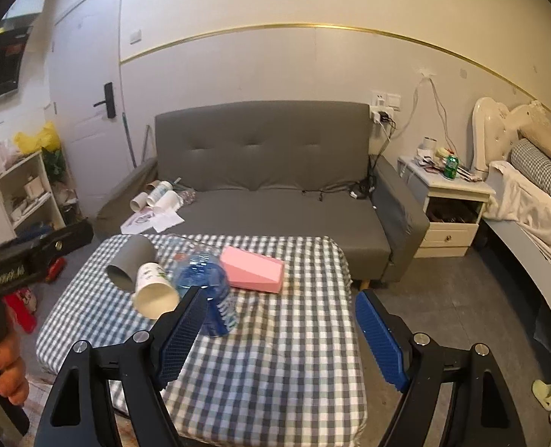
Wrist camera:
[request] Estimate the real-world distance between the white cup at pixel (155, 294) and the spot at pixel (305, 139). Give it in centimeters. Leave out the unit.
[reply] 97.9
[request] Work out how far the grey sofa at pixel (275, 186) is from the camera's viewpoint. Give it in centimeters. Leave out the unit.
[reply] 117.6
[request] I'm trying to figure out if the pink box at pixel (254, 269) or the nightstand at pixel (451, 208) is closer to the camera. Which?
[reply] pink box
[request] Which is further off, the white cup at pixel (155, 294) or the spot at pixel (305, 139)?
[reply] spot at pixel (305, 139)
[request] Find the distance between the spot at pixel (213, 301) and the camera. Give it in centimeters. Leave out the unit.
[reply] 26.2
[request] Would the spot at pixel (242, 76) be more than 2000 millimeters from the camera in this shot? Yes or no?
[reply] no
